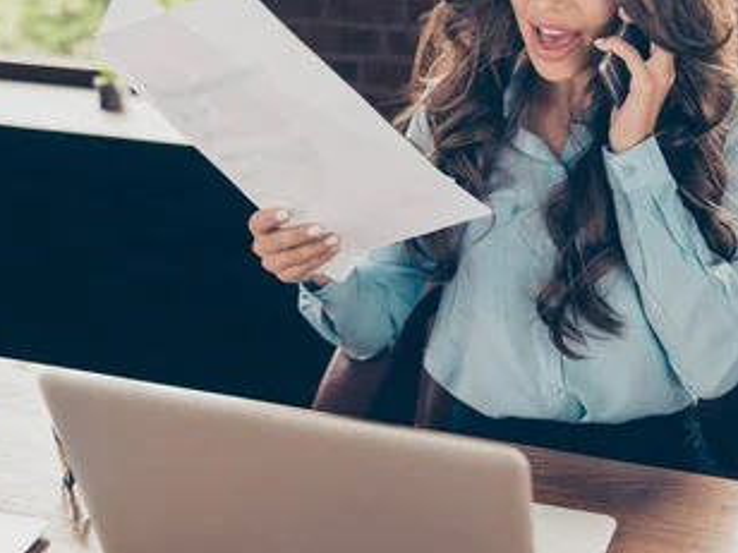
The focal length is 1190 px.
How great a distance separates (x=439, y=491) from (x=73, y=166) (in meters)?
2.05

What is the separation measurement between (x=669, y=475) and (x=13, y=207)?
2.04 metres

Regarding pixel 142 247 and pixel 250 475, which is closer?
pixel 250 475

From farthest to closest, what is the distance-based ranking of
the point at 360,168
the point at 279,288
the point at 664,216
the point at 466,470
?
the point at 279,288 > the point at 664,216 > the point at 360,168 > the point at 466,470

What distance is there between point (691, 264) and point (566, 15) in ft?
1.05

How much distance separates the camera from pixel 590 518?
1064 millimetres

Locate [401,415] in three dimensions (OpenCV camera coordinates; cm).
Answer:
(4, 19, 163)

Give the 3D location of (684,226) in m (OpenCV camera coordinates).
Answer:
(0.35, -0.06, 1.31)

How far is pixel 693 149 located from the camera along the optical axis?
1.41 meters

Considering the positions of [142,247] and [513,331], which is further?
[142,247]

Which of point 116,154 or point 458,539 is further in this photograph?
point 116,154

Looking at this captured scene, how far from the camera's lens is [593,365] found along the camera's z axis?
55.6 inches

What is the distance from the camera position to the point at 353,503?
80cm

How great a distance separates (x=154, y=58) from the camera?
3.31ft

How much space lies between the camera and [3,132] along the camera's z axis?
270 centimetres

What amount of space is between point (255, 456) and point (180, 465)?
7cm

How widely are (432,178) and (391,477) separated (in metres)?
0.36

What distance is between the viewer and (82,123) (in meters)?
2.70

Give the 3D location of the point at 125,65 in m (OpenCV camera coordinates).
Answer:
(-0.20, -0.17, 1.01)

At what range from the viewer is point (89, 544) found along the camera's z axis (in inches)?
42.5

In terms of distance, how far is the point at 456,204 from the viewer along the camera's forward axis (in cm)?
107

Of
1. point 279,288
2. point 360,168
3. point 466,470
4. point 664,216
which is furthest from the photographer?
point 279,288

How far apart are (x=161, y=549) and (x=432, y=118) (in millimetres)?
795
